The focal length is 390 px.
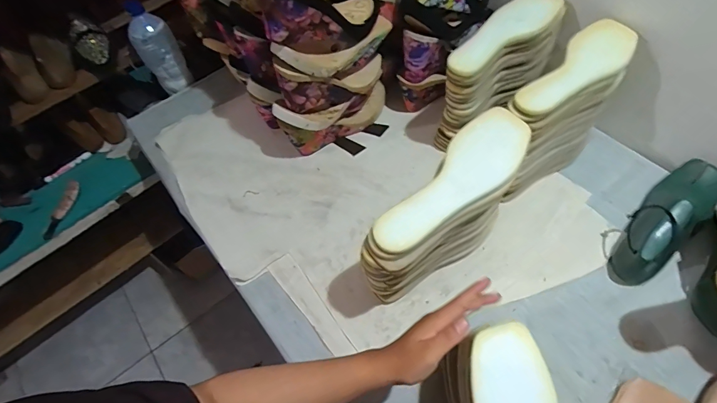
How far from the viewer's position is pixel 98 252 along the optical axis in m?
1.27

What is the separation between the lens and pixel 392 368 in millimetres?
405

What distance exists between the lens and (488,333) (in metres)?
0.42

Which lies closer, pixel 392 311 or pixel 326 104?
pixel 392 311

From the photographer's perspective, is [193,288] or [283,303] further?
[193,288]

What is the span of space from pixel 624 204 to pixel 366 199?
17.23 inches

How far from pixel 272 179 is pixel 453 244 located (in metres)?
0.36

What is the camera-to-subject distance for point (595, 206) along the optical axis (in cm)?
68.4

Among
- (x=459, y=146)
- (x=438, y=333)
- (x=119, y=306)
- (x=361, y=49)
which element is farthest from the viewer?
(x=119, y=306)

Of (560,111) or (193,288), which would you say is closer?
(560,111)

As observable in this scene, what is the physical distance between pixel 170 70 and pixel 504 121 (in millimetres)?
746

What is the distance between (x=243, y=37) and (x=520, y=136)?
1.420 ft

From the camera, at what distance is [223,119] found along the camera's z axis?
83.3cm

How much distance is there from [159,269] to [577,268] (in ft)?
4.05

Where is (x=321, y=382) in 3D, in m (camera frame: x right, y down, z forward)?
(-0.038, 0.188, 0.407)

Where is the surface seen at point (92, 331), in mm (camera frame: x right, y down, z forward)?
(-856, 421, 1260)

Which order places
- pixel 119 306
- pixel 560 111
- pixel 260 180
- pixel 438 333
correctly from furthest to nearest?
pixel 119 306
pixel 260 180
pixel 560 111
pixel 438 333

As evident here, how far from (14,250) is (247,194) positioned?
1.834 feet

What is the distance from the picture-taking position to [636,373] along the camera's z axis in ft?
1.73

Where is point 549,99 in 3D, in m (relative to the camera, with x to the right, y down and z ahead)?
(0.263, -0.141, 0.540)

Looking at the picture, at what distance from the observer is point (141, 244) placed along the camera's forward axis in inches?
50.24

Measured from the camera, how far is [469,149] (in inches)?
18.33

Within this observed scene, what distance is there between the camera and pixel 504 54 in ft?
2.05
